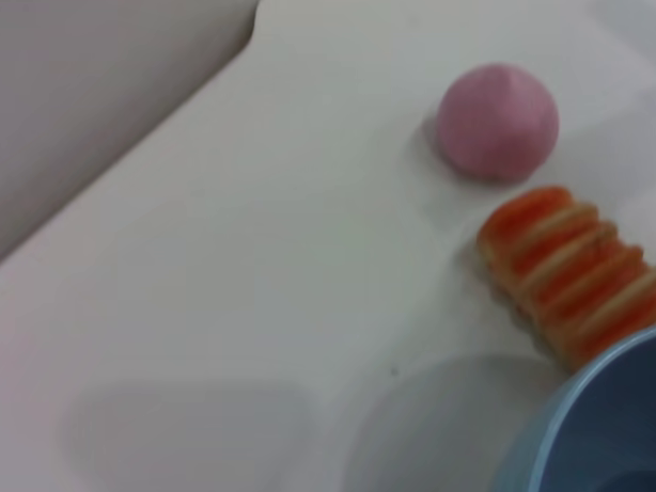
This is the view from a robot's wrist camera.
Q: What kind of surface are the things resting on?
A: They are resting on a plain, smooth white surface.
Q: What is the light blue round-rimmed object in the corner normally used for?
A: Holding food or drink
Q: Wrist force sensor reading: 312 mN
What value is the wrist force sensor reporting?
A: 312 mN
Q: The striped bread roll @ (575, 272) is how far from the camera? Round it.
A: 30 centimetres
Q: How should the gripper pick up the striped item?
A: Gently, across its narrow sides
